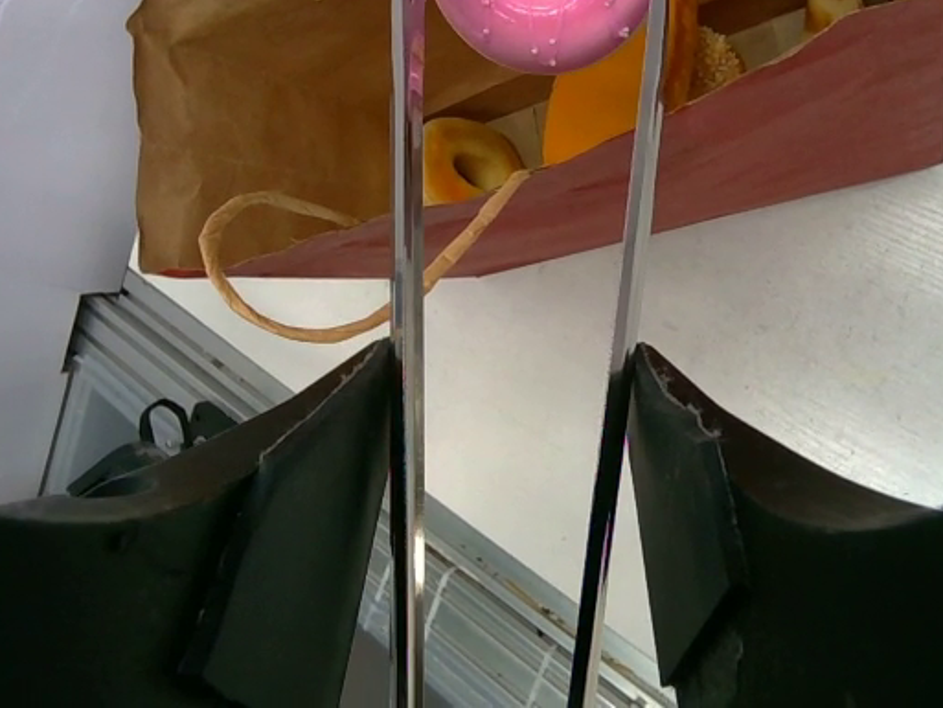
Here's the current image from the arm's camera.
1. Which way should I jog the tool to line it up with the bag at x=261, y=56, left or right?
left
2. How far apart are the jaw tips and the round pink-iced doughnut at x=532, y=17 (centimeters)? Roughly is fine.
7 cm
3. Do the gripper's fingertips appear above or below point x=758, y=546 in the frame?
above
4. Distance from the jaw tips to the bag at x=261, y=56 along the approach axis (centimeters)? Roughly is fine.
23 cm
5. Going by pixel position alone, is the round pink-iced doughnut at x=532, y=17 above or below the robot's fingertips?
above
